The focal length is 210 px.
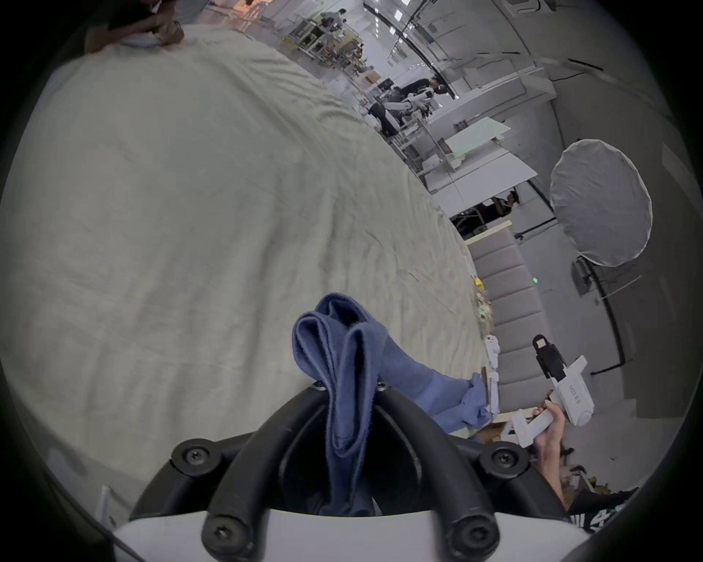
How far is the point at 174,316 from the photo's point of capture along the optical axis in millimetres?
121

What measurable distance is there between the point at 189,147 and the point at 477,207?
14.141 feet

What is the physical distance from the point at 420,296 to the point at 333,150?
0.38 meters

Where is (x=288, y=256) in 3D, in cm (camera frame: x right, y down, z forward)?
(-7.1, -2.8, 22.6)

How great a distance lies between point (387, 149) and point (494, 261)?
94.0cm

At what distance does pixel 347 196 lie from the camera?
369mm

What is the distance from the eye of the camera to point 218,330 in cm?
14.6

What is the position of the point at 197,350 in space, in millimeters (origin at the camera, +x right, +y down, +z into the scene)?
(-119, 53, 127)

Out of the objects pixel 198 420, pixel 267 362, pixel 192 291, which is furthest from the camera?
pixel 267 362

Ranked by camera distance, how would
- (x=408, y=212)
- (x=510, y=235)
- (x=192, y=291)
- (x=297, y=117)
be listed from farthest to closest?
(x=510, y=235), (x=408, y=212), (x=297, y=117), (x=192, y=291)

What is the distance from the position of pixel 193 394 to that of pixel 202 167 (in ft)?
0.74

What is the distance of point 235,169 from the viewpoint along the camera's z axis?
20.5 centimetres

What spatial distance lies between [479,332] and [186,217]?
1.03m

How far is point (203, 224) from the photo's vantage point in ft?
0.53

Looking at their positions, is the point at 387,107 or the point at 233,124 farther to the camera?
the point at 387,107

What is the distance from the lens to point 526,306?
870 millimetres

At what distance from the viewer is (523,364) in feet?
2.47

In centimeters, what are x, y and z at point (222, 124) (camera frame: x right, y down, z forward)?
(-18.6, -22.6, 20.4)

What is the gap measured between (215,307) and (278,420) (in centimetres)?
12.8

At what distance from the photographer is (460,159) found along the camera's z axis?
304.7 centimetres

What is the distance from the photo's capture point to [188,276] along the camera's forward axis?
0.458ft

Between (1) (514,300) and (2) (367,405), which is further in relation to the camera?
(1) (514,300)

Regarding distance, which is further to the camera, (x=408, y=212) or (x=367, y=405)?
(x=408, y=212)
